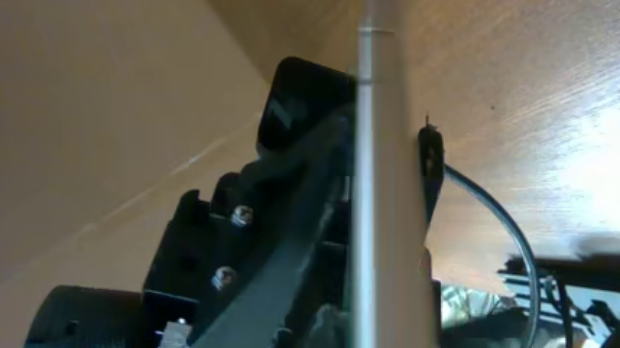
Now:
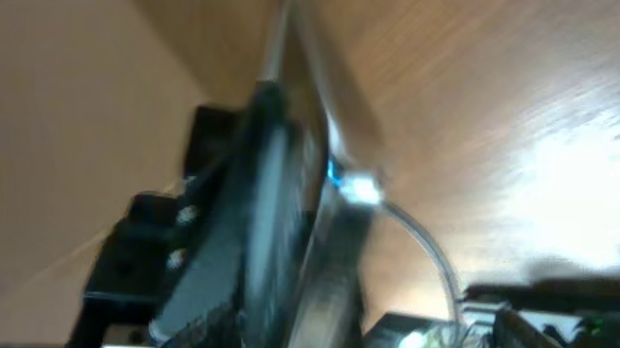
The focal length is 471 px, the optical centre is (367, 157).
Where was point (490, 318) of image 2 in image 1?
[532, 291]
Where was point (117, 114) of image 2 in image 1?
[162, 73]
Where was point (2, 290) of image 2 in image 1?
[54, 239]
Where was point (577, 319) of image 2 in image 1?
out of view
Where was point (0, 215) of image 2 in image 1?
[52, 167]
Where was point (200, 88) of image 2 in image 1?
[242, 50]
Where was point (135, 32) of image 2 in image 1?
out of view
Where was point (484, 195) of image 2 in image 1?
[537, 165]
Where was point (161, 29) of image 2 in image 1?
out of view
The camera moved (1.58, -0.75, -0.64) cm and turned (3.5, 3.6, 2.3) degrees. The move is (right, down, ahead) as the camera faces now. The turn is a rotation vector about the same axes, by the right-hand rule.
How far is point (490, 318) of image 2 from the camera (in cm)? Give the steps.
Match in image 1: (532, 291)
Lens distortion: small
Corrected for the turn = (532, 291) rotated by (-3.5, -3.6, -2.3) degrees = (508, 313)
Shift in x = 508 - 490 = 18 px
Pixels from centre = 508 - 367 = 141 px
Depth = (focal length * move right - pixels from centre * move ahead) / shift = (471 * 1.58 - 141 * (-0.64)) / 18 = (744.18 - (-90.24)) / 18 = 834.42 / 18 = 46.4 cm
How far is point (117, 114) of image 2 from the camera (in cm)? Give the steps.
Match in image 1: (162, 73)
Lens distortion: small
Corrected for the turn = (162, 73) rotated by (-3.5, -3.6, -2.3) degrees = (125, 109)
Shift in x = 125 - 117 = 8 px, too small to triangulate
Depth ~ 77.2 cm
